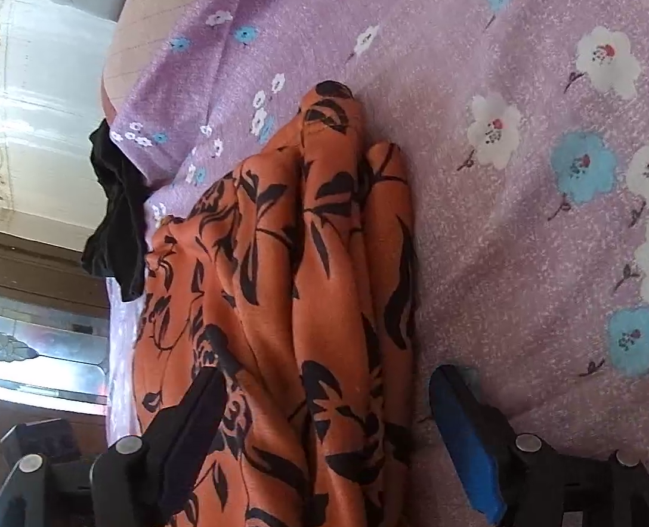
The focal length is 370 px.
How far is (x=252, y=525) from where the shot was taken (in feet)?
0.30

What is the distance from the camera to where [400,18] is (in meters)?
0.16

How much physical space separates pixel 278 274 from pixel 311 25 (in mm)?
221

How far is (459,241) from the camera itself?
4.62 inches

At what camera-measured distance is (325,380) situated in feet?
0.33

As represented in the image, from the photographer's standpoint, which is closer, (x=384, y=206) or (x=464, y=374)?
(x=464, y=374)

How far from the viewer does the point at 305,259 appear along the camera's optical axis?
0.12 metres

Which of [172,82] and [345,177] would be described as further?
[172,82]

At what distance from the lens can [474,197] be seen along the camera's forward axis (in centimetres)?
11.5

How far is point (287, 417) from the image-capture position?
0.12 metres

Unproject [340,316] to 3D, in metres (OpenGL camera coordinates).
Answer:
(0.005, -0.016, -0.107)

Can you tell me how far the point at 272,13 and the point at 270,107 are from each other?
4.27 inches

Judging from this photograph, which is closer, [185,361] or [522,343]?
[522,343]

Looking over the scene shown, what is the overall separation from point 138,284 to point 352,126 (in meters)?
0.53

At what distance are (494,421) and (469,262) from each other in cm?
5.2

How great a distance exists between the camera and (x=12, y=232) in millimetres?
972

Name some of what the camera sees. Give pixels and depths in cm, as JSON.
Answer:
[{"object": "black garment", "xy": [117, 216], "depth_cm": 55.7}]

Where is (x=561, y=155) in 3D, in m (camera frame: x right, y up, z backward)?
(0.070, 0.032, -0.089)
